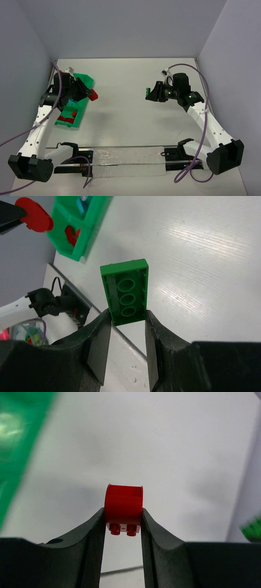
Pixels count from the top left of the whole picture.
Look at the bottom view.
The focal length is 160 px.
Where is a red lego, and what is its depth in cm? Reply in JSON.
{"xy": [123, 506], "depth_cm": 12.9}
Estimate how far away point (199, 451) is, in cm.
52.6
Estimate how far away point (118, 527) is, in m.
0.140
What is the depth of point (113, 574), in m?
0.426
